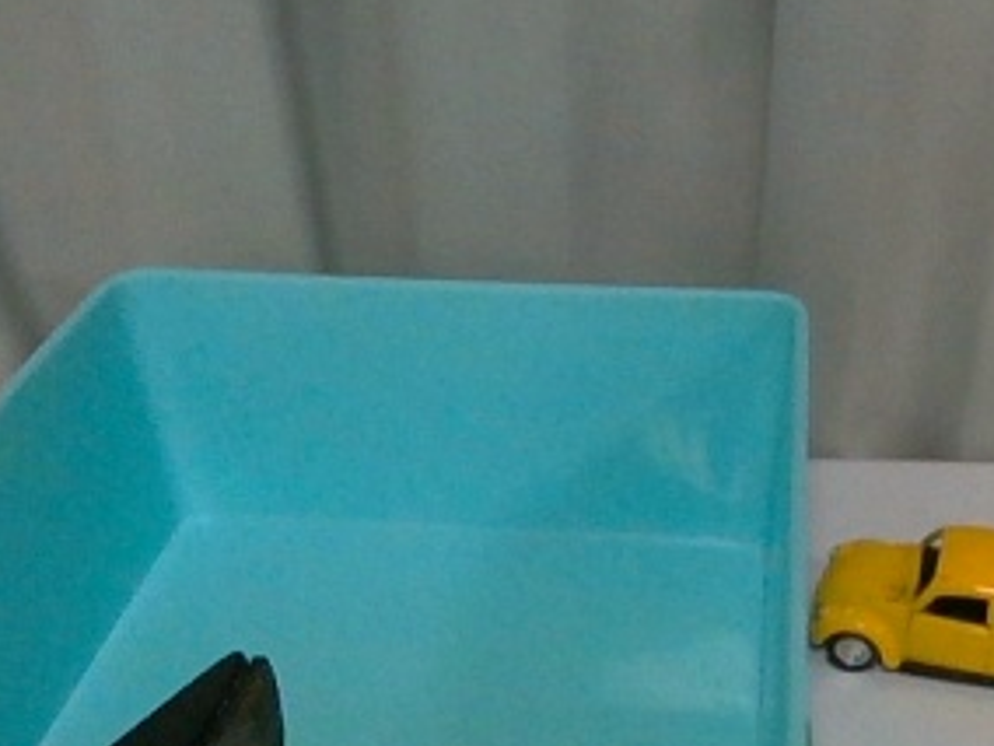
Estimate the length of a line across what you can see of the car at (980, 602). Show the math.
Real size ≈ 4.9 cm
Endpoints: (969, 678), (991, 529)
Size in the image = sqrt((991 - 969)^2 + (678 - 529)^2) = 151 px
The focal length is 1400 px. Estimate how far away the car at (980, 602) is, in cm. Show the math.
Distance = focal length * real size / size in the image = 1400 * 4.9 / 151 = 45.4 cm
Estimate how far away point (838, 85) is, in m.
0.475
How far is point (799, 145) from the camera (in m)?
0.488
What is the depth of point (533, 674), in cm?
45.8
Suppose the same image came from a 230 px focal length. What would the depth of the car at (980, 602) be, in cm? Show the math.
Distance = focal length * real size / size in the image = 230 * 4.9 / 151 = 7.5 cm
